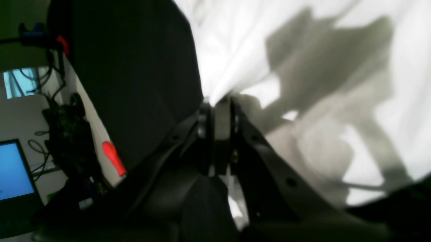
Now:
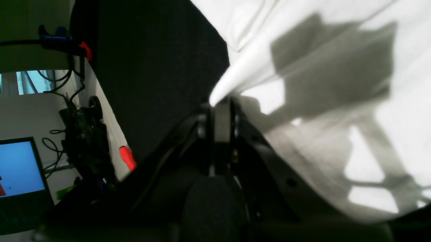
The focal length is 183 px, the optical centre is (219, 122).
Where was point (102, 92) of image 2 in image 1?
[82, 88]
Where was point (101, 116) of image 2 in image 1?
[84, 113]
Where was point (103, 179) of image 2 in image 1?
[90, 178]
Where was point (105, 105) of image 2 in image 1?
[87, 102]
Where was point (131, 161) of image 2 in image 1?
[115, 157]
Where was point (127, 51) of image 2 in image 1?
[101, 42]
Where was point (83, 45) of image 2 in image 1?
[60, 39]
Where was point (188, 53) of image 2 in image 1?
[156, 36]
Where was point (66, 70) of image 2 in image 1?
[47, 68]
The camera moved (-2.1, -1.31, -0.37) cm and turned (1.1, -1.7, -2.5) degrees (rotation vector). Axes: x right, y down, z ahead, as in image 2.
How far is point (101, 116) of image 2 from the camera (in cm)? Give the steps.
Same point in image 1: (84, 113)
Lens distortion: small
Without the rotation = (84, 113) rotated by (-1.1, 1.7, 2.5) degrees = (93, 111)
Parallax in x = 93 - 101 = -8 px, too small to triangulate
Depth by eye: about 49.5 cm
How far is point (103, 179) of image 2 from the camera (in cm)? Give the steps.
Same point in image 1: (90, 178)
Lens distortion: small
Without the rotation = (90, 178) rotated by (-1.1, 1.7, 2.5) degrees = (95, 175)
Parallax in x = 95 - 103 = -8 px, too small to triangulate
Depth by eye: about 51.6 cm
